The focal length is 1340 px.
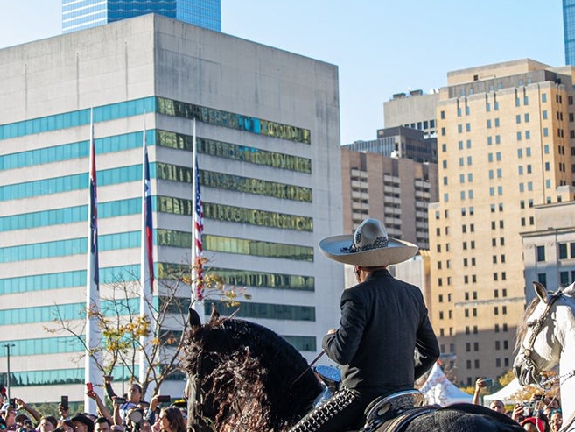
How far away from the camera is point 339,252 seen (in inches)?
322

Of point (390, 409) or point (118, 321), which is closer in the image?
point (390, 409)

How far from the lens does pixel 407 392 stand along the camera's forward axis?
25.3 ft

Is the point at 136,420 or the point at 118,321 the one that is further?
the point at 118,321

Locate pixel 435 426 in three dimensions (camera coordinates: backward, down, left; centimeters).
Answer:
(-718, 113, -79)

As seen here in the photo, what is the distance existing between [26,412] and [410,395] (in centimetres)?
1683

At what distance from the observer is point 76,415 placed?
16.9 meters

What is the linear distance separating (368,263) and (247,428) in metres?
1.23

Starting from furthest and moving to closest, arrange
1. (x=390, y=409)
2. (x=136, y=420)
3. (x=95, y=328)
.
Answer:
(x=95, y=328) → (x=136, y=420) → (x=390, y=409)

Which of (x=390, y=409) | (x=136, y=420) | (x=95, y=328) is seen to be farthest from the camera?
(x=95, y=328)

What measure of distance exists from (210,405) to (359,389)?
0.98 metres

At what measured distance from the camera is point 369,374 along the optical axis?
7.75m

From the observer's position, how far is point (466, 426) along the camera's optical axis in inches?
280

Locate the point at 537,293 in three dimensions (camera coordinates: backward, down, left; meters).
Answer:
(-10.18, 0.60, -1.91)

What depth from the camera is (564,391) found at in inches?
380

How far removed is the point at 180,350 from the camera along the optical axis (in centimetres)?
828

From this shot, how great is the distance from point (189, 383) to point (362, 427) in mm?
1223

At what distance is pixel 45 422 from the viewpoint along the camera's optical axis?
1803cm

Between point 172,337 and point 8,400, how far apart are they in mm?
49911

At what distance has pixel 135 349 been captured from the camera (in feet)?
223

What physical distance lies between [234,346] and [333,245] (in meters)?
0.88

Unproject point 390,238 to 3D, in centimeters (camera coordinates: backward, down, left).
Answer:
(-816, 14, -63)
